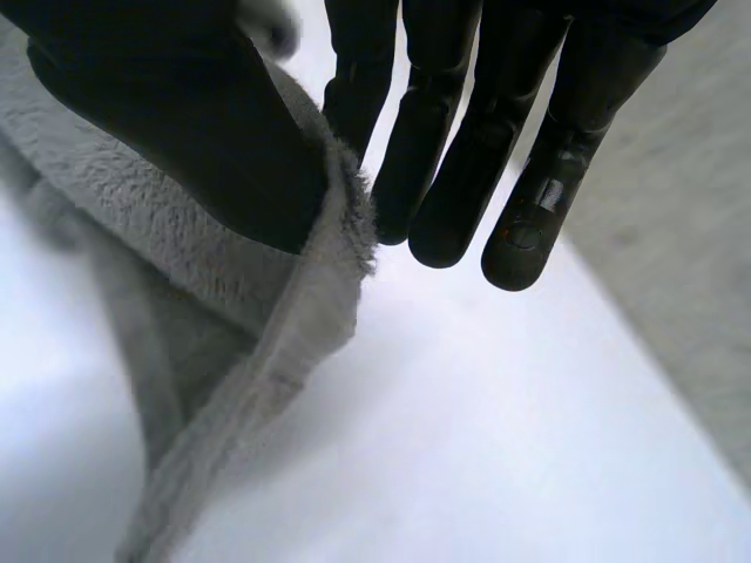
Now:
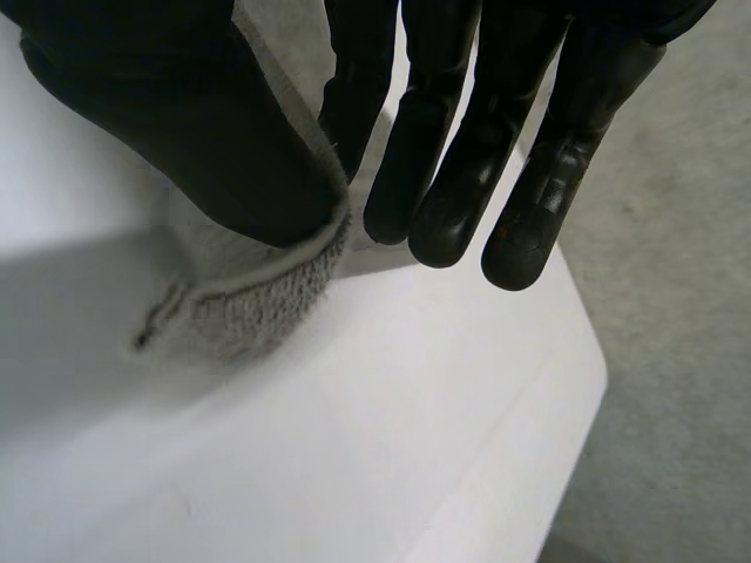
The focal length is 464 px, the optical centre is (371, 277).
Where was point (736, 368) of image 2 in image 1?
out of view
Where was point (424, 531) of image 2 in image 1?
out of view
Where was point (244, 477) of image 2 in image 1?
out of view
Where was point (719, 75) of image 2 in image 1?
out of view
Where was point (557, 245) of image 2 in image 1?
[670, 391]
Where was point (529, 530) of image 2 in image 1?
out of view
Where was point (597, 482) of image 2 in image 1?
out of view
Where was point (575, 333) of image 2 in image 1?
[722, 499]
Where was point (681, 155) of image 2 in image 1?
out of view
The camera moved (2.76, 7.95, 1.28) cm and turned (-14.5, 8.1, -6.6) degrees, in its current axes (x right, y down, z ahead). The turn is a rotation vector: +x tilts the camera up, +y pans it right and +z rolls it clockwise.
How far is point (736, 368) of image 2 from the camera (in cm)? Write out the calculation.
Match in image 1: out of view, so can't triangulate
Depth ≈ 63.8 cm
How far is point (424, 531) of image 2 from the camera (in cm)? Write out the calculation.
Match in image 1: out of view, so can't triangulate
Depth ≈ 33.2 cm
